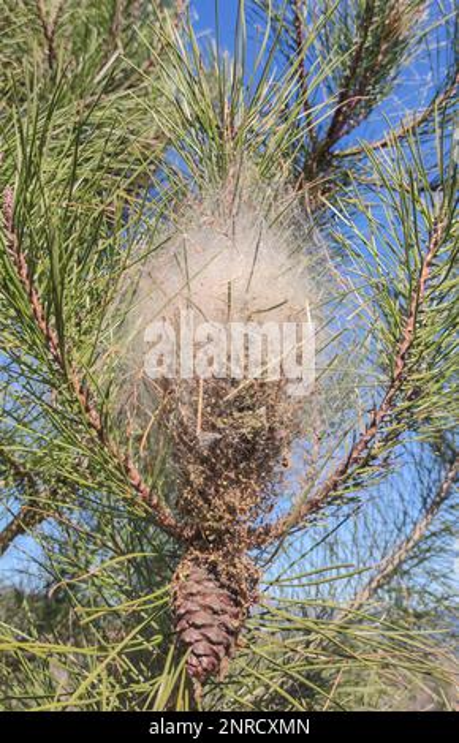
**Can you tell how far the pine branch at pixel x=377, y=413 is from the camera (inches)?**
34.4

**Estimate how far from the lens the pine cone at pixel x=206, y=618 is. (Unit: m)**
0.832

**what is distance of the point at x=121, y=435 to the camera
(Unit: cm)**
86.0

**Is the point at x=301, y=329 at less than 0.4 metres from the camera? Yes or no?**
no

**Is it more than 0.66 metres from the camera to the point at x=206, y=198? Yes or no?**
yes

